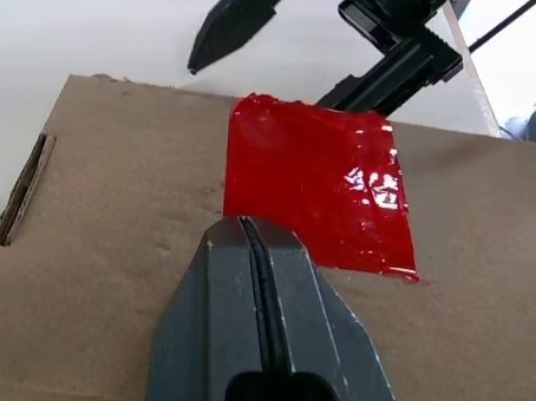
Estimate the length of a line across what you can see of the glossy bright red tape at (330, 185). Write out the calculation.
Physical span ≈ 4.7 cm
Edges: (226, 170), (405, 197)
Apparent span = sqrt((405 - 226)^2 + (197 - 170)^2) = 181 px
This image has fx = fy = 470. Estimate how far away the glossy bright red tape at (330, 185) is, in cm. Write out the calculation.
Distance = focal length * physical span / apparent span = 470 * 4.7 / 181 = 12.2 cm
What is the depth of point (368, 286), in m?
0.102
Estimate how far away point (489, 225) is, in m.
0.120
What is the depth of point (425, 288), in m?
0.103
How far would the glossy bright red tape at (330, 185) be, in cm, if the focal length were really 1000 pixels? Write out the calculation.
Distance = focal length * physical span / apparent span = 1000 * 4.7 / 181 = 26.0 cm
